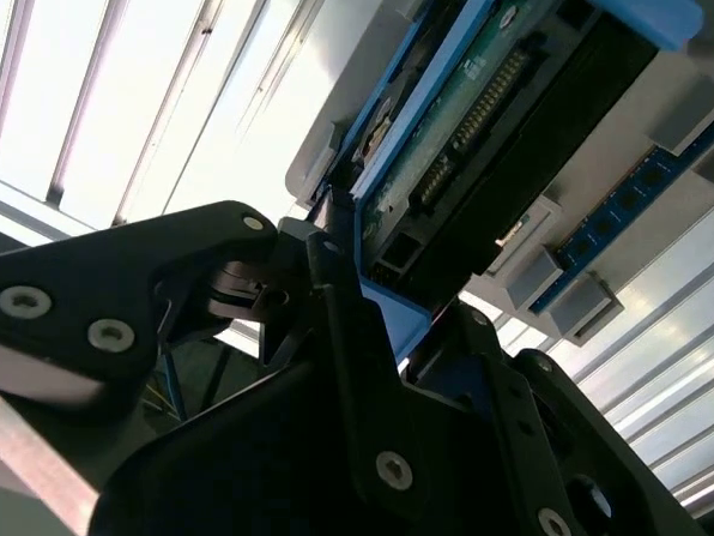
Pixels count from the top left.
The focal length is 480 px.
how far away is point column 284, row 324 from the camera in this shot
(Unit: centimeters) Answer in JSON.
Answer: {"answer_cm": 11.6}
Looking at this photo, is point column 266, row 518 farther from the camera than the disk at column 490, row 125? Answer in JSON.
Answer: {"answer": false}
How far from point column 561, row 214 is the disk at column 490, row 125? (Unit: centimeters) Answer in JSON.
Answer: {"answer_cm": 16.5}
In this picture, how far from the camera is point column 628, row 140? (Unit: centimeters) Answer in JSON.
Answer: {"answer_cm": 24.4}
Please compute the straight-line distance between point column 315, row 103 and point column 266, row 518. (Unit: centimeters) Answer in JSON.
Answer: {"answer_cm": 22.2}
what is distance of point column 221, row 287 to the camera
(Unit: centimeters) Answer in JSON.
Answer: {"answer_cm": 10.7}
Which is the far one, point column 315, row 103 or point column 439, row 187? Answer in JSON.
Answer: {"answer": "point column 315, row 103"}
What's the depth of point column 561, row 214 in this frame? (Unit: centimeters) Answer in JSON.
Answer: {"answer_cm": 25.5}
